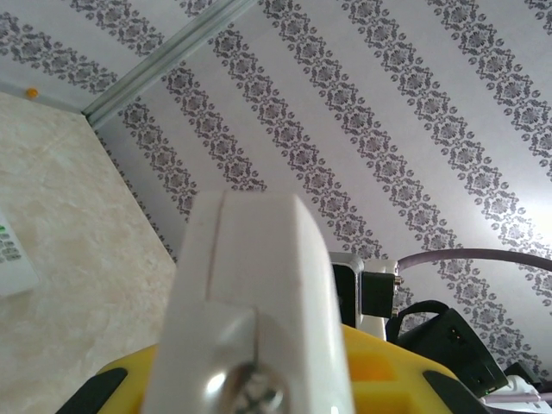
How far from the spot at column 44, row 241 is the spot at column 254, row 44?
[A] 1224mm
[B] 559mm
B
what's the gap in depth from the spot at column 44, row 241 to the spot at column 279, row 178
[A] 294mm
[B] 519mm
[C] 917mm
A
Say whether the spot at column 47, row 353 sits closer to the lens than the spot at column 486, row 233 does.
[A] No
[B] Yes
B
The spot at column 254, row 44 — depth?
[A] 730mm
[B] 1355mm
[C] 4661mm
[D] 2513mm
A
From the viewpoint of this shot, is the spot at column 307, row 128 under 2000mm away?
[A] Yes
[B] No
A
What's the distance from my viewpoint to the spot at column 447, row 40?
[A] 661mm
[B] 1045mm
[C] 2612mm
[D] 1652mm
A
